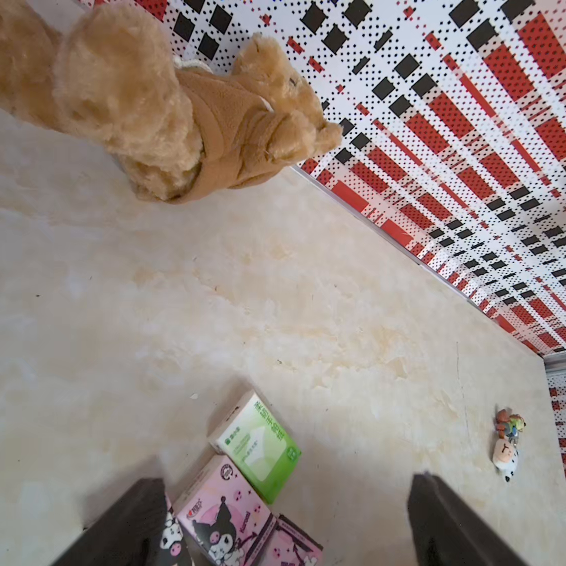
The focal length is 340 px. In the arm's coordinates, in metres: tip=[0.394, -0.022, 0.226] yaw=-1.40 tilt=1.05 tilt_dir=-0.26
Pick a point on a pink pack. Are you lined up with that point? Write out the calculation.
Pink pack: pixel (222, 512)
Spot straight below the gripper: (116, 480)
Error right in the picture ≈ 0.076 m
Error up in the picture ≈ -0.021 m
Picture right, in the arm's axes = (cos(yaw), sin(yaw)) = (cos(-1.40), sin(-1.40)) = (0.170, -0.985)
Picture up, in the arm's axes = (-sin(yaw), cos(yaw)) = (0.985, 0.170)
Move = error right × picture right + error up × picture up = 0.076 × (0.170, -0.985) + (-0.021) × (0.985, 0.170) = (-0.008, -0.078) m
Target = tip + move = (0.394, -0.022) + (-0.008, -0.078) = (0.386, -0.100) m
Length of the move = √((-0.008)² + (-0.078)²) = 0.078 m
Lined up (within 0.02 m)? 0.078 ≥ 0.02, so no
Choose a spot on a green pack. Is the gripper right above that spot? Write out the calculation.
Green pack: pixel (249, 436)
Spot straight below the gripper: (116, 480)
Error right in the picture ≈ 0.095 m
Error up in the picture ≈ 0.031 m
Picture right, in the arm's axes = (cos(yaw), sin(yaw)) = (cos(-1.40), sin(-1.40)) = (0.170, -0.985)
Picture up, in the arm's axes = (-sin(yaw), cos(yaw)) = (0.985, 0.170)
Move = error right × picture right + error up × picture up = 0.095 × (0.170, -0.985) + 0.031 × (0.985, 0.170) = (0.047, -0.088) m
Target = tip + move = (0.394, -0.022) + (0.047, -0.088) = (0.441, -0.110) m
Length of the move = √(0.047² + (-0.088)²) = 0.100 m
Lined up (within 0.02 m)? 0.100 ≥ 0.02, so no
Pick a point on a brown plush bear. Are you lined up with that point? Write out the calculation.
Brown plush bear: pixel (198, 132)
Spot straight below the gripper: (116, 480)
Error right in the picture ≈ -0.007 m, ignoring height (the point only appears right of the landing spot because of the viewpoint)
Error up in the picture ≈ 0.230 m
Picture right, in the arm's axes = (cos(yaw), sin(yaw)) = (cos(-1.40), sin(-1.40)) = (0.170, -0.985)
Picture up, in the arm's axes = (-sin(yaw), cos(yaw)) = (0.985, 0.170)
Move = error right × picture right + error up × picture up = -0.007 × (0.170, -0.985) + 0.230 × (0.985, 0.170) = (0.225, 0.046) m
Target = tip + move = (0.394, -0.022) + (0.225, 0.046) = (0.619, 0.024) m
Length of the move = √(0.225² + 0.046²) = 0.230 m
Lined up (within 0.02 m)? 0.230 ≥ 0.02, so no
